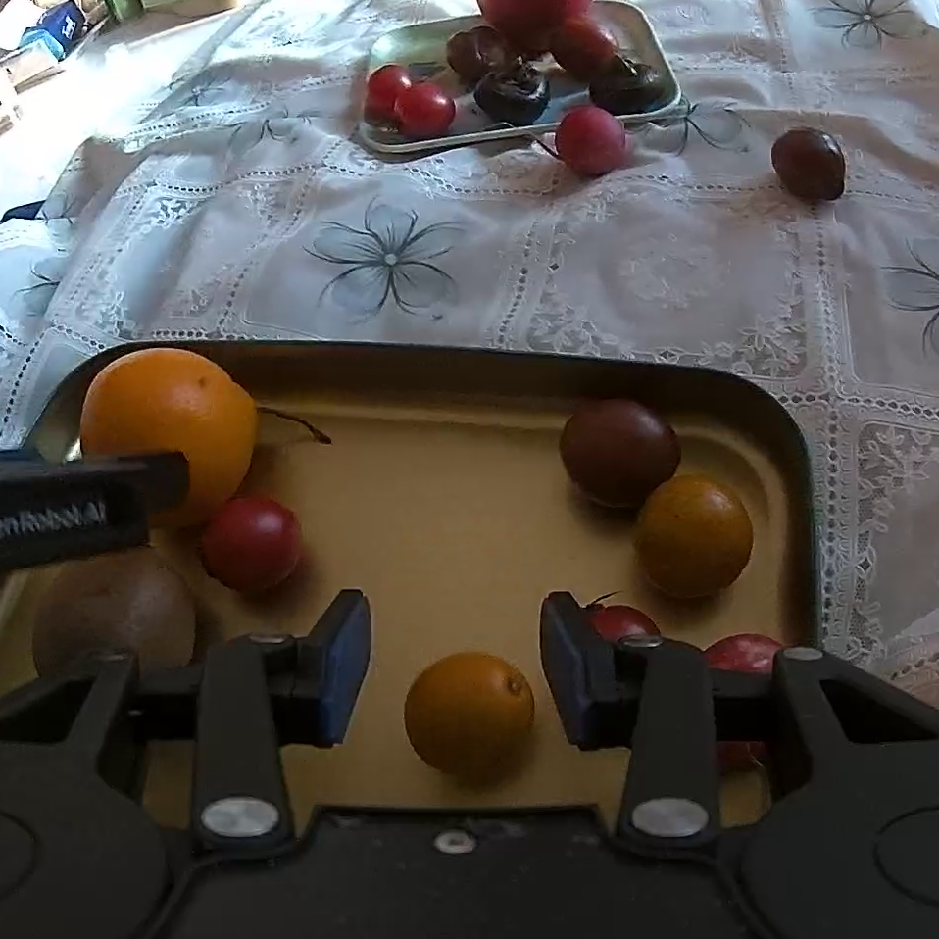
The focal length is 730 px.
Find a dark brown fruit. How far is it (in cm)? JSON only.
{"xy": [617, 447], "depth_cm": 23.3}
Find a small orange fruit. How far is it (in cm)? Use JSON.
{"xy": [155, 399], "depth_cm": 24.0}
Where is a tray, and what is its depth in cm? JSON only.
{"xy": [417, 45], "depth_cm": 45.5}
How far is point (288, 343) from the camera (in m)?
0.28
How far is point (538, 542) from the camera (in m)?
0.25
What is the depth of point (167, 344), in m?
0.29
